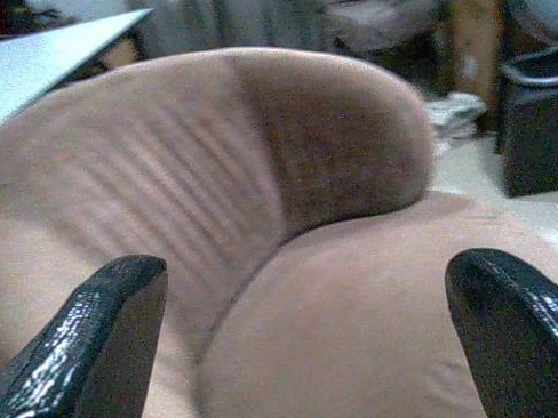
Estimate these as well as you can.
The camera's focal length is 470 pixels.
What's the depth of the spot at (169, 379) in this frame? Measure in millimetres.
Somewhere near 526 millimetres.
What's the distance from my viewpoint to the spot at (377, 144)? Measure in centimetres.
I'd estimate 81.7 centimetres.
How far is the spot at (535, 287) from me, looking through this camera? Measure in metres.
The spot at (535, 287) sits about 0.076 metres away.
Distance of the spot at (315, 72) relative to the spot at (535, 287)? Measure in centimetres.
I get 76.7 centimetres.
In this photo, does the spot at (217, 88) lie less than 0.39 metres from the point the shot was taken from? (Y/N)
N.
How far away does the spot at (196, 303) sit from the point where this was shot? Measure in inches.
The spot at (196, 303) sits about 25.8 inches away.
